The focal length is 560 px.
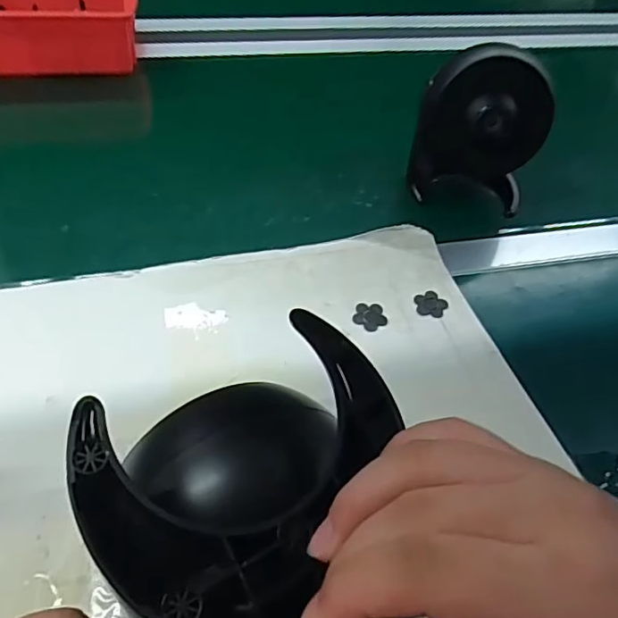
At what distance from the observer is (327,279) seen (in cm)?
45.3

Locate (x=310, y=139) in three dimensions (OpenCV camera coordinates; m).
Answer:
(0.001, -0.182, 0.601)

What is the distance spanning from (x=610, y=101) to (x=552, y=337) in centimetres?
118.9

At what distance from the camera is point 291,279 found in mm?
451

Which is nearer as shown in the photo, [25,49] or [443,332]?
[443,332]

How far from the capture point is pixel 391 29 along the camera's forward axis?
2.965ft

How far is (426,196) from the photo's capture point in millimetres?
547

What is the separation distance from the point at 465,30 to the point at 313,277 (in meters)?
0.695

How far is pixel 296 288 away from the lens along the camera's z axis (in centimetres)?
44.4

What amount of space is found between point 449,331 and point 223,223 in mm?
219

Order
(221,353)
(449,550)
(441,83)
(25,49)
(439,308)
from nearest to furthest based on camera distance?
(449,550) < (221,353) < (439,308) < (441,83) < (25,49)

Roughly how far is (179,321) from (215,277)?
0.054 metres

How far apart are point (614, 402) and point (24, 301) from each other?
431 mm

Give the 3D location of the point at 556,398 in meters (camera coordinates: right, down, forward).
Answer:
(0.175, 0.063, 0.393)

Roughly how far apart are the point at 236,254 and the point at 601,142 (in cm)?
126.7

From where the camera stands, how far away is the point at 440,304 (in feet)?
1.454

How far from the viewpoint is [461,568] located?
0.426 ft

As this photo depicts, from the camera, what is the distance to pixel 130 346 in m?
0.394

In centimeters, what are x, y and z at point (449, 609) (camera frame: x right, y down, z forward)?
(3.2, 6.9, 12.9)

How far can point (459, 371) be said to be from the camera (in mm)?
403

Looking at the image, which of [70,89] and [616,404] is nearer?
[616,404]

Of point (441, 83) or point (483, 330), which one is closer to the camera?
point (483, 330)

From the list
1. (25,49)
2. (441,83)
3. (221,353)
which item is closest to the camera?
(221,353)
